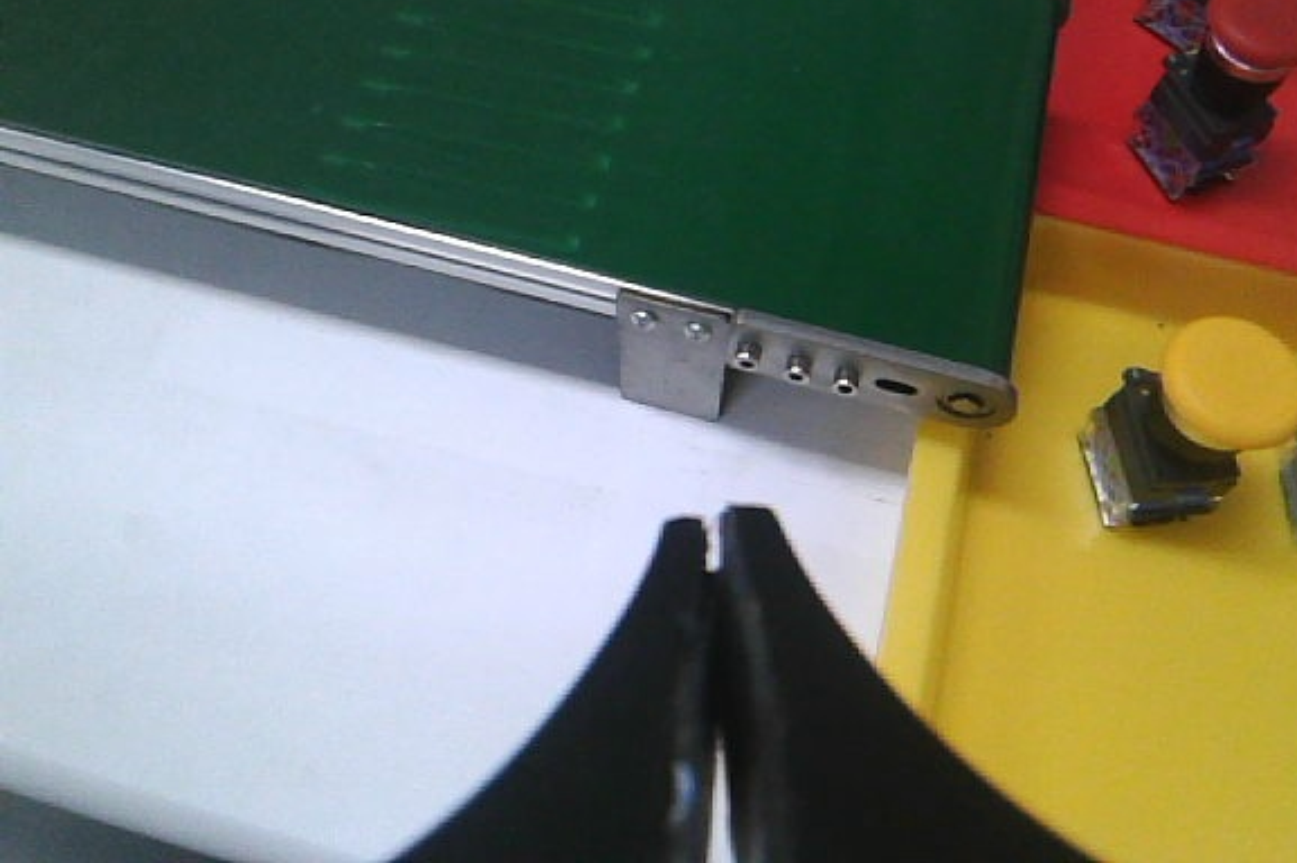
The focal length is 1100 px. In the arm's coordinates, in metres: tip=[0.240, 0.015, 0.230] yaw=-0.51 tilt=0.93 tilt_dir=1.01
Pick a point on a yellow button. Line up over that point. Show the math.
Yellow button: at (1237, 392)
Spot straight below the gripper: (693, 851)
Gap right in the image ≈ 0.140 m
Gap up in the image ≈ 0.099 m
Image right, in the arm's axes = (cos(yaw), sin(yaw)) = (cos(-0.51), sin(-0.51)) = (0.873, -0.488)
Image up, in the arm's axes = (-sin(yaw), cos(yaw)) = (0.488, 0.873)
Move = gap right × image right + gap up × image up = 0.140 × (0.873, -0.488) + 0.099 × (0.488, 0.873) = (0.171, 0.018) m
New position = tip + move = (0.240, 0.015) + (0.171, 0.018) = (0.411, 0.033) m
Distance to move = √(0.171² + 0.018²) = 0.172 m
Lined up already (within 0.02 m)? 0.172 ≥ 0.02, so no
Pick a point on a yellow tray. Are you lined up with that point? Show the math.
Yellow tray: at (1205, 688)
Spot straight below the gripper: (693, 851)
Gap right in the image ≈ 0.148 m
Gap up in the image ≈ 0.042 m
Image right, in the arm's axes = (cos(yaw), sin(yaw)) = (cos(-0.51), sin(-0.51)) = (0.873, -0.488)
Image up, in the arm's axes = (-sin(yaw), cos(yaw)) = (0.488, 0.873)
Move = gap right × image right + gap up × image up = 0.148 × (0.873, -0.488) + 0.042 × (0.488, 0.873) = (0.150, -0.036) m
New position = tip + move = (0.240, 0.015) + (0.150, -0.036) = (0.390, -0.021) m
Distance to move = √(0.150² + (-0.036)²) = 0.154 m
Lined up (within 0.02 m)? 0.154 ≥ 0.02, so no
